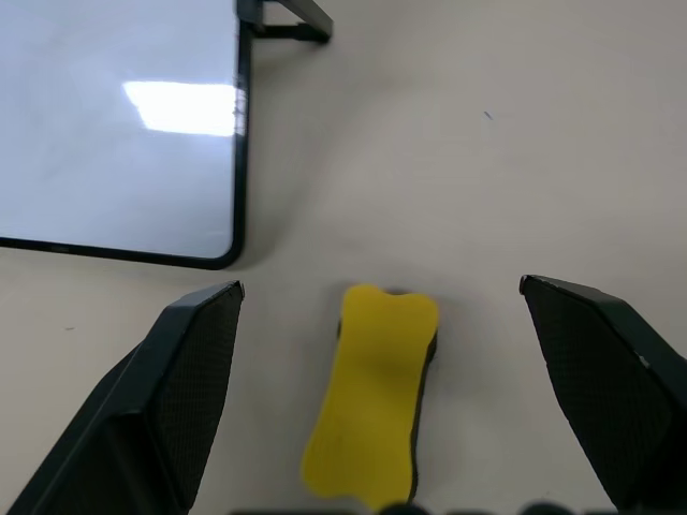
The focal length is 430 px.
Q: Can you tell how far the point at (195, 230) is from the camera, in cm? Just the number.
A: 15.1
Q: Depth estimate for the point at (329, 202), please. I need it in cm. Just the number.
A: 15.8
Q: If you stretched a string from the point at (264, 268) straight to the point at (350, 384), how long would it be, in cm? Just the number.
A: 5.3
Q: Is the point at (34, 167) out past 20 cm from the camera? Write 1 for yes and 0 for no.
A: 0
